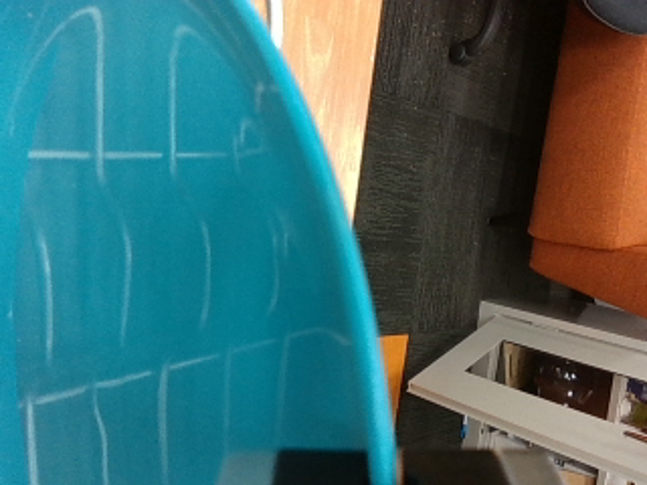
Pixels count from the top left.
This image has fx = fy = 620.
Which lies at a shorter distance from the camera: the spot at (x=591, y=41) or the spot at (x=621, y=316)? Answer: The spot at (x=591, y=41)
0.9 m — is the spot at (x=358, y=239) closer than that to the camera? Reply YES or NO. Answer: NO
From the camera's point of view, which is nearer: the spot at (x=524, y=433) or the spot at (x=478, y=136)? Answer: The spot at (x=524, y=433)
